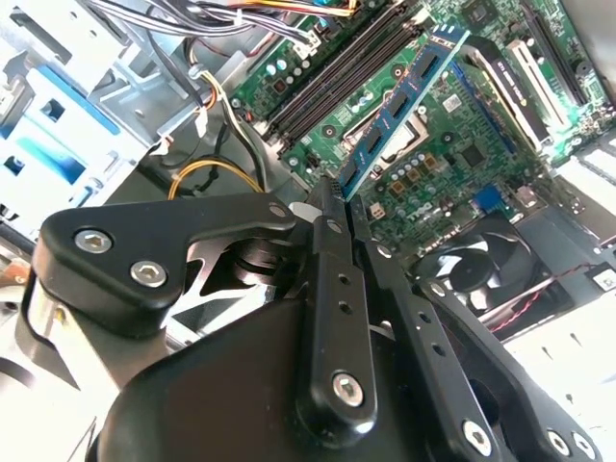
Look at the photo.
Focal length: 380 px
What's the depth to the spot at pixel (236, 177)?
0.376 m
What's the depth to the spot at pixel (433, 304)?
0.110 m
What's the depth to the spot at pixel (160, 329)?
0.081 m
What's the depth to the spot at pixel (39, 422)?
0.421 m
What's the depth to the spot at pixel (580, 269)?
0.253 m
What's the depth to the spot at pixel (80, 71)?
0.180 m
